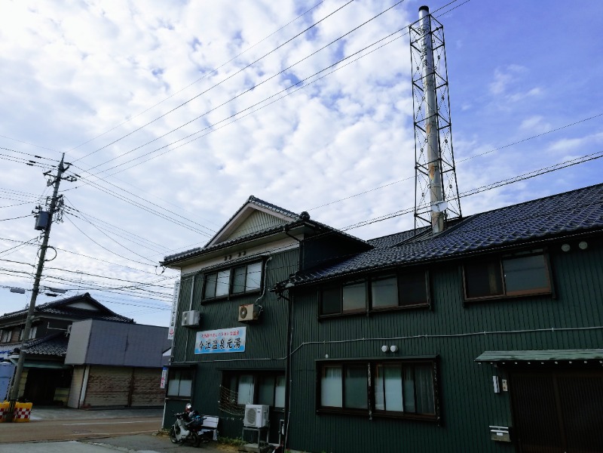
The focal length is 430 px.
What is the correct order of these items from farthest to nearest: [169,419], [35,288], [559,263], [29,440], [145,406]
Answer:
[145,406] > [35,288] > [169,419] > [29,440] > [559,263]

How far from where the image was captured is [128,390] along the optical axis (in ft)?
103

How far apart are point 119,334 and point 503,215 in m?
27.8

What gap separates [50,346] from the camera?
32.4 metres

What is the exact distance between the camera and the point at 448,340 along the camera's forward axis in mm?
10852

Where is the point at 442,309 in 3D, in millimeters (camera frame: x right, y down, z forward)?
(3635, 2142, 11188)

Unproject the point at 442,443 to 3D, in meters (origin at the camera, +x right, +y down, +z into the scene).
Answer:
(3.31, 5.10, 10.24)

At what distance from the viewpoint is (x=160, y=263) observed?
2033cm

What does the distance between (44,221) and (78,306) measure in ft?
58.2

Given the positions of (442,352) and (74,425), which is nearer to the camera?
(442,352)

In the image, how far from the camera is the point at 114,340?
103 feet

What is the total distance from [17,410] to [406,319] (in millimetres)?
20034

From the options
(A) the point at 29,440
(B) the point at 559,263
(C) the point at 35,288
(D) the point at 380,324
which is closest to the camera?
(B) the point at 559,263

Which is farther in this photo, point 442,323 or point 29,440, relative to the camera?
point 29,440

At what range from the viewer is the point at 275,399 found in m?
14.5

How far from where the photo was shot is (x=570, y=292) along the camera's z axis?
30.9 feet

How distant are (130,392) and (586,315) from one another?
30547 mm

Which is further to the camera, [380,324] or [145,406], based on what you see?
[145,406]

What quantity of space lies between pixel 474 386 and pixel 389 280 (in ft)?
11.8

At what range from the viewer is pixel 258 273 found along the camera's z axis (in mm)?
16719

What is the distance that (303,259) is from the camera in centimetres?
1551

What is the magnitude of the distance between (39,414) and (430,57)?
28132mm

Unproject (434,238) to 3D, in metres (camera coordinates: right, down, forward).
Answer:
(4.42, 0.39, 14.44)
